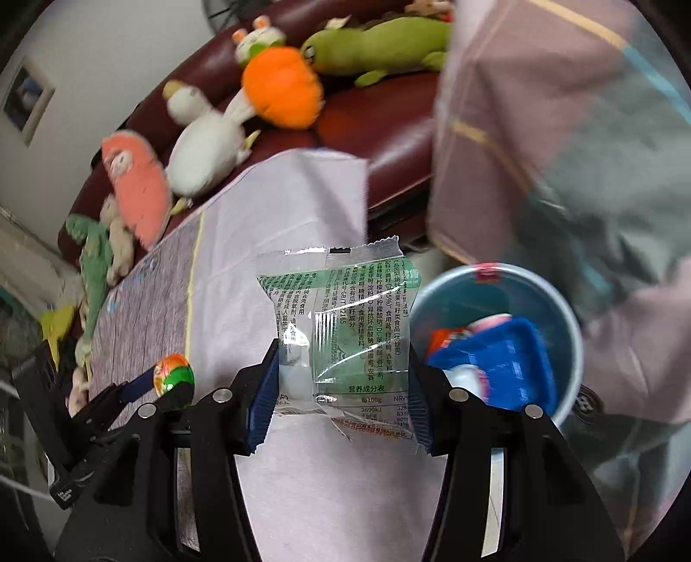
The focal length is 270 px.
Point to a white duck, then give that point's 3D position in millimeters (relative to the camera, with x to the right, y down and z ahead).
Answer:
(203,151), at (-372, -339, 587)

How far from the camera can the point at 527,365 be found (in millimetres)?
250

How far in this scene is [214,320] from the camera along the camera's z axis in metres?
0.35

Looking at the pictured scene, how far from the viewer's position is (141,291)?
1.779 ft

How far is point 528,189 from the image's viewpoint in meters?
0.22

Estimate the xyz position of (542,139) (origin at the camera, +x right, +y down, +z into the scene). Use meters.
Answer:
(0.189, -0.131, 0.172)

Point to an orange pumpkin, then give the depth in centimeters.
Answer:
(280, 89), 63.9 centimeters

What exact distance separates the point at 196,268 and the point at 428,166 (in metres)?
0.50

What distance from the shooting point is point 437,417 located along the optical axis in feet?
0.22

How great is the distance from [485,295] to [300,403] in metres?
0.31

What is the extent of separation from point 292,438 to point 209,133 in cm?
75.0

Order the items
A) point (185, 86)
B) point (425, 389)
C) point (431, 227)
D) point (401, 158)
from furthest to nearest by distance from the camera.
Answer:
point (185, 86)
point (401, 158)
point (431, 227)
point (425, 389)

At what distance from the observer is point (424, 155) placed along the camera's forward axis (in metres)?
0.49

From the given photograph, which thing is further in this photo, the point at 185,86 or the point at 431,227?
the point at 185,86

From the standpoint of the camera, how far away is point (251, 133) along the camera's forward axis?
769mm

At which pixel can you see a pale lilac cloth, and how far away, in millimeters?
(302,207), 383 millimeters

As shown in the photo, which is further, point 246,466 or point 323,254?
point 246,466

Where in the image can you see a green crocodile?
[389, 39]

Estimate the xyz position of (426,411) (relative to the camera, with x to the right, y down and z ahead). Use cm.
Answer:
(2.6, 4.1, 7.2)

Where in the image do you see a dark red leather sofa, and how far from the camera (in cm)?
[367,126], 55.9 cm

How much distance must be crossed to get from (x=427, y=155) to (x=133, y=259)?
3.485ft

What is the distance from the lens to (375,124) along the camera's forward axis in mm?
548
